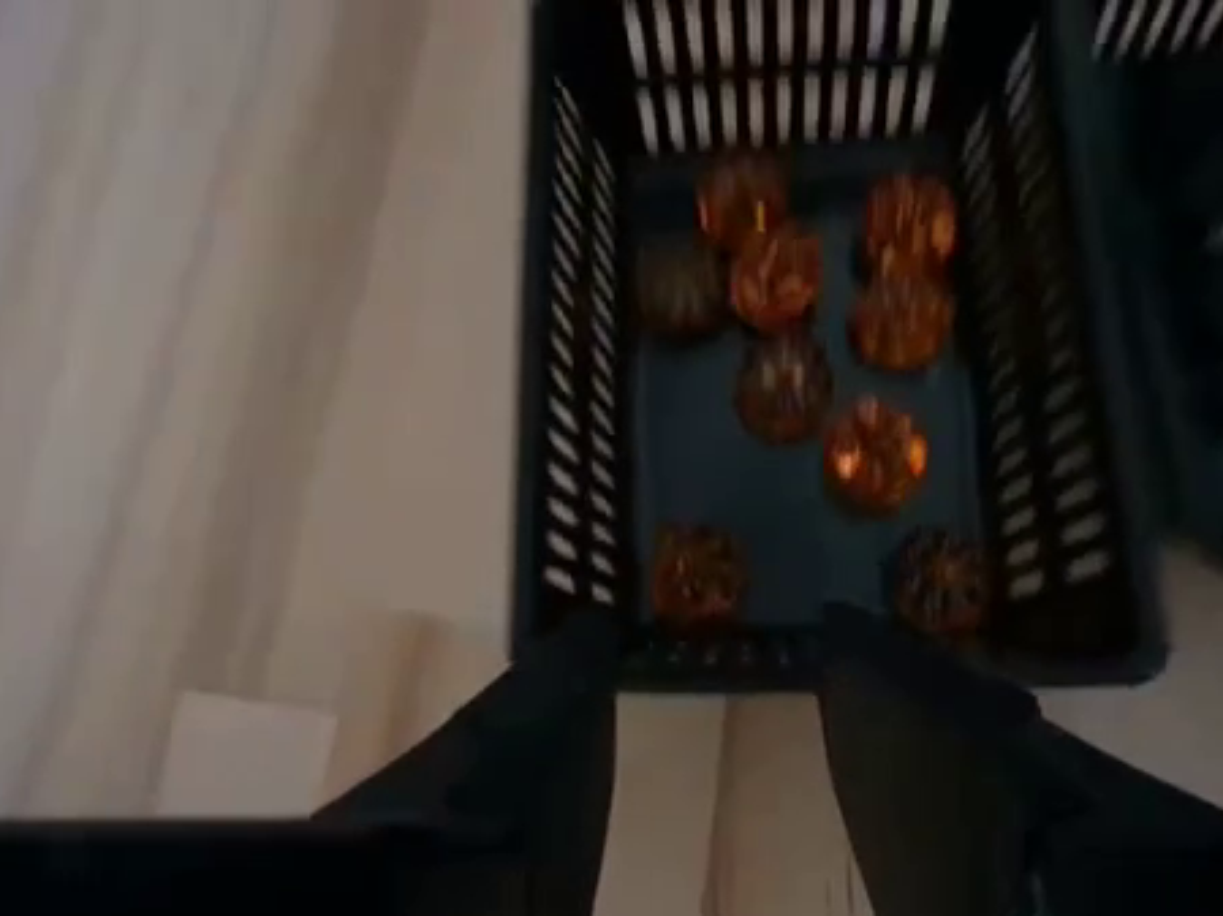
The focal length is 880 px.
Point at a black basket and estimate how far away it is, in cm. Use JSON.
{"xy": [871, 91], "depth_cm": 22.1}
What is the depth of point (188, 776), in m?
0.210
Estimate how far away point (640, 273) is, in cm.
22.5
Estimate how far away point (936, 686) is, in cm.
8.1
